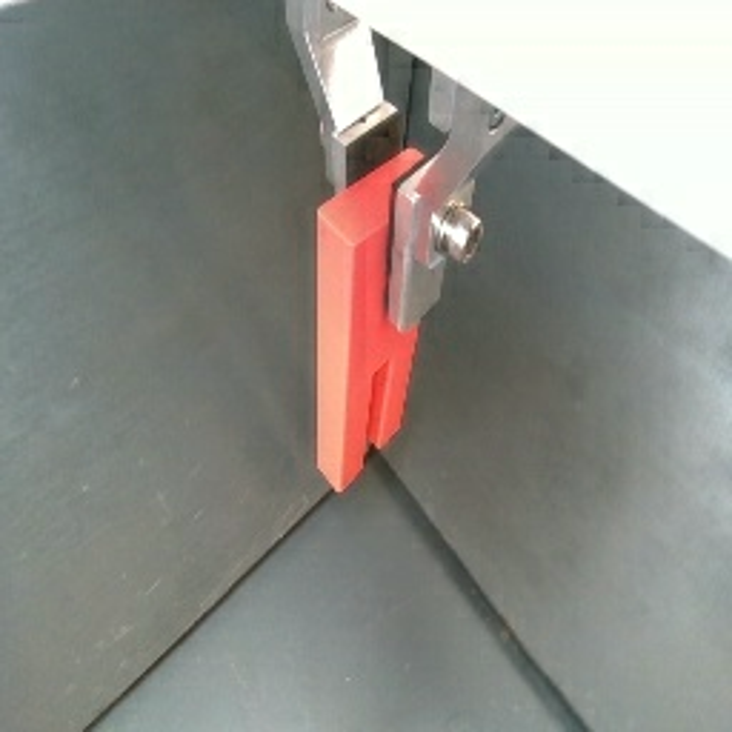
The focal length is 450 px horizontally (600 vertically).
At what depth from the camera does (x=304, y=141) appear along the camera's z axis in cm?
23.1

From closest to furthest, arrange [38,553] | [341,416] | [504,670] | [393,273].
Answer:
[393,273], [341,416], [38,553], [504,670]

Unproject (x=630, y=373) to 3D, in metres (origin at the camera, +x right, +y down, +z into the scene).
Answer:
(0.117, 0.001, 0.190)

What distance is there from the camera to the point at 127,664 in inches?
7.93

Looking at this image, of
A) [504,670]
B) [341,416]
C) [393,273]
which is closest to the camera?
[393,273]

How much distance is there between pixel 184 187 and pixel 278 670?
17.5cm

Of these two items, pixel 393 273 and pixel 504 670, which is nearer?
pixel 393 273

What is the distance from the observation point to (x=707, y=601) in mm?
171

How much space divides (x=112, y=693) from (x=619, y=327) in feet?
0.84

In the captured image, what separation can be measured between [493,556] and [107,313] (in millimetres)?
195

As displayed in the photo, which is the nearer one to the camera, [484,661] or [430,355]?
[484,661]

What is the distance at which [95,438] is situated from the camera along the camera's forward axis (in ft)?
0.63

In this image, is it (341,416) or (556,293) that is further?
(556,293)

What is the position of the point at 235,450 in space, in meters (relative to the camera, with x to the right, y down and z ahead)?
(-0.060, 0.030, 0.220)

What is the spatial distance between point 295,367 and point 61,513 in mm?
114

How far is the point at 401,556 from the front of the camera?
236 mm

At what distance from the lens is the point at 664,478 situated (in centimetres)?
18.1

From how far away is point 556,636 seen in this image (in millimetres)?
199

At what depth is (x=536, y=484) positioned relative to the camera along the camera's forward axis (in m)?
0.21

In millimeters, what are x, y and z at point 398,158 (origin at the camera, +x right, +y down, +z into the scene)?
(13, -48, 137)

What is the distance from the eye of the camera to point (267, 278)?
0.736 ft

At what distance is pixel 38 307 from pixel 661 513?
0.26 meters

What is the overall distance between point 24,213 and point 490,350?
0.21 meters
